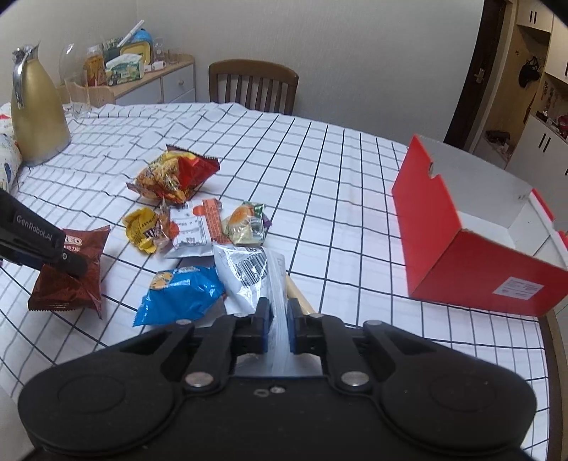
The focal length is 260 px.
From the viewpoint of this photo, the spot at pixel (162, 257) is 10.7 inches away.
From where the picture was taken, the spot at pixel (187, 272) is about 8.3 inches away.
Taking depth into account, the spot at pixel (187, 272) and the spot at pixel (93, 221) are 8.0 inches apart.
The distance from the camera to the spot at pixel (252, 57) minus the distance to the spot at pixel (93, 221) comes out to 27.5 inches.
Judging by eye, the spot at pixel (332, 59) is 37.3 inches from the camera.
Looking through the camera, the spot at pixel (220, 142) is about 18.0 inches away.
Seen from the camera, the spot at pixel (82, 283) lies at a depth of 7.5 inches.
